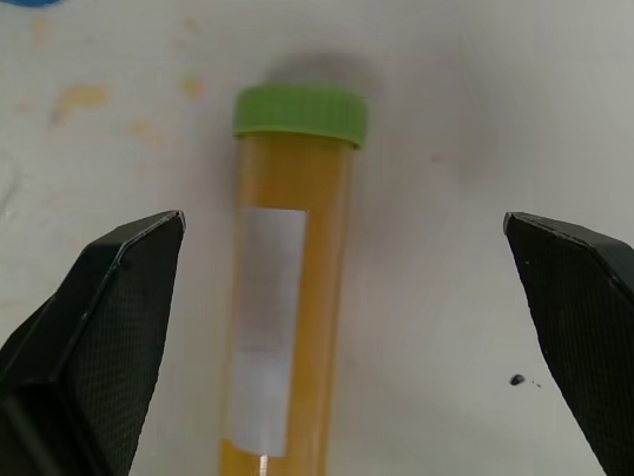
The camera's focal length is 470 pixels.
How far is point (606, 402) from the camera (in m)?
0.069
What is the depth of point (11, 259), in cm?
14.2
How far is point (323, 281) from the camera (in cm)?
12.1
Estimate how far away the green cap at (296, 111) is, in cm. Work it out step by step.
True size ≈ 3.5 cm
Edge pixels: (236, 106), (366, 118)
Size in the image = √((366 − 236)² + (118 − 106)²) = 131 px
Distance from the camera = focal length × true size / size in the image = 470 × 3.5 / 131 = 12.6 cm
